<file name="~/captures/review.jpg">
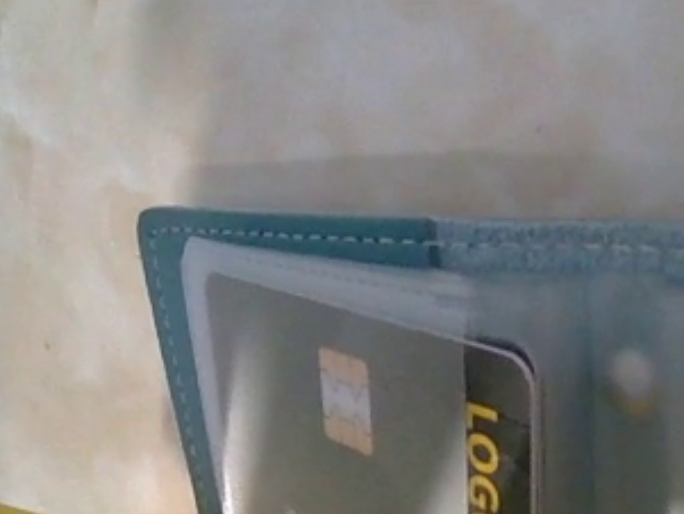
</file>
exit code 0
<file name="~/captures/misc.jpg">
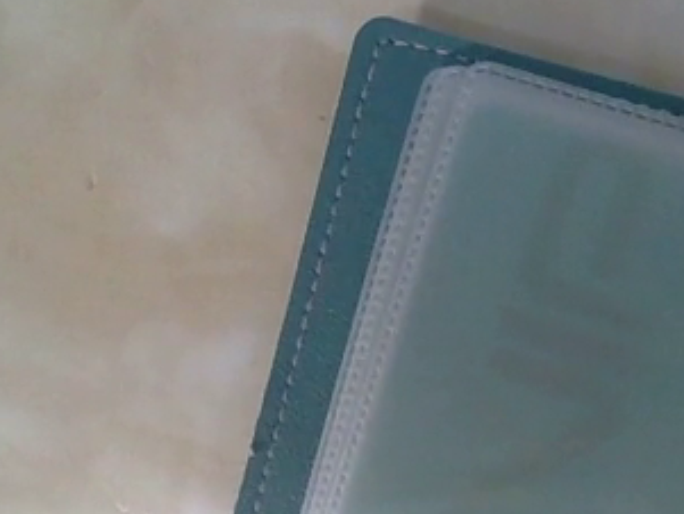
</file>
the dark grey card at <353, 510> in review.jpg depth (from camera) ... 0.10 metres.
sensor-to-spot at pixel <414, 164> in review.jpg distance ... 0.11 metres.
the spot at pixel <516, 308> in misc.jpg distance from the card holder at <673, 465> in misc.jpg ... 0.03 metres.
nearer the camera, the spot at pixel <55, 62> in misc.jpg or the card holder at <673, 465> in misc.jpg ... The card holder at <673, 465> in misc.jpg.
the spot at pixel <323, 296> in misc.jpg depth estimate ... 0.14 metres.
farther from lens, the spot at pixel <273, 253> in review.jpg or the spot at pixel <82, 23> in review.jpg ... The spot at pixel <82, 23> in review.jpg.
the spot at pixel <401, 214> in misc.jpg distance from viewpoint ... 0.13 metres.
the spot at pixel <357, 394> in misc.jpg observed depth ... 0.13 metres.
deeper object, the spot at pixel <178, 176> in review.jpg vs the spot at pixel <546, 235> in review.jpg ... The spot at pixel <178, 176> in review.jpg.
